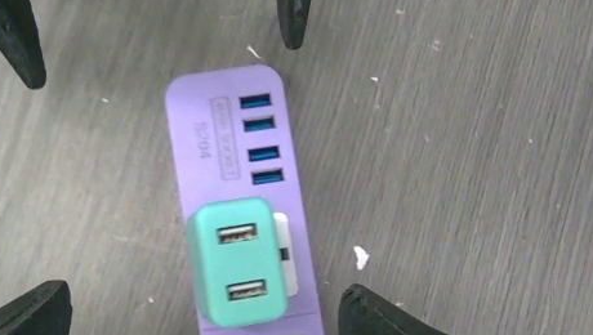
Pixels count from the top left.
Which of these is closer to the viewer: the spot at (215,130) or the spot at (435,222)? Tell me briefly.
That's the spot at (215,130).

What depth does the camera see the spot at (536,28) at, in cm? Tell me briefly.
Depth: 29.1 centimeters.

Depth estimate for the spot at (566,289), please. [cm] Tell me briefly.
Close to 27.2 centimeters.

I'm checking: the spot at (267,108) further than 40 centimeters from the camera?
no

